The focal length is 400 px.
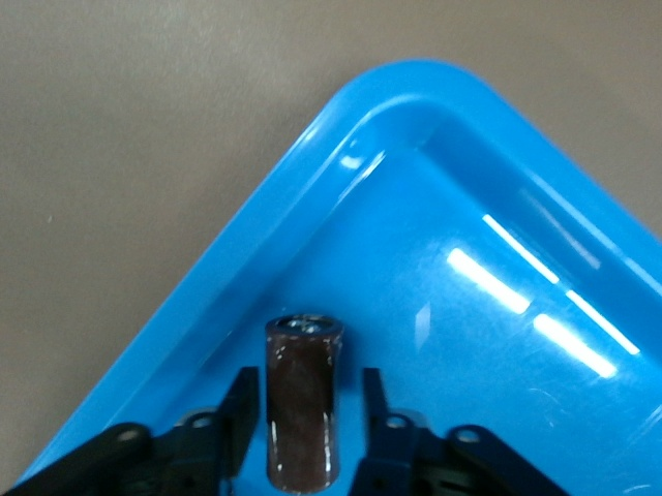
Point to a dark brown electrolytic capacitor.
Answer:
(303, 399)

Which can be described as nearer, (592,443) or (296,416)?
(296,416)

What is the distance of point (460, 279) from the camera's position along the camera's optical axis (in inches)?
6.42

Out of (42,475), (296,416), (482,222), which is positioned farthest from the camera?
(482,222)

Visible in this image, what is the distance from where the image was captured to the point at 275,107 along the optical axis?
161 mm

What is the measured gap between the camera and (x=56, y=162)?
16.6 centimetres

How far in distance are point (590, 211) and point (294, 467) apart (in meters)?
0.13

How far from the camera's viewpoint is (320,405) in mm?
139

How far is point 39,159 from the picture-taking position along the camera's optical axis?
0.17m

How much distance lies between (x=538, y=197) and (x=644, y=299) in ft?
0.17

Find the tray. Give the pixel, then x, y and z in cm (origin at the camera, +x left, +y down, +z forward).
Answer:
(497, 362), at (-6.8, 4.6, 16.6)

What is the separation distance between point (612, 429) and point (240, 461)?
153mm

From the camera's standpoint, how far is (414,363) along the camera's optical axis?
0.17m

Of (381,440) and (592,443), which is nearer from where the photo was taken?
(381,440)

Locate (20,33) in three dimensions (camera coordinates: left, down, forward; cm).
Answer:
(12.7, -8.8, 16.1)

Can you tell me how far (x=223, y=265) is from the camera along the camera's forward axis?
0.14 meters

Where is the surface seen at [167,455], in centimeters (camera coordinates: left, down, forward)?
(4.6, 5.6, 10.9)

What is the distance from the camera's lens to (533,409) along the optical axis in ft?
0.55

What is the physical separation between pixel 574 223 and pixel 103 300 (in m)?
0.19
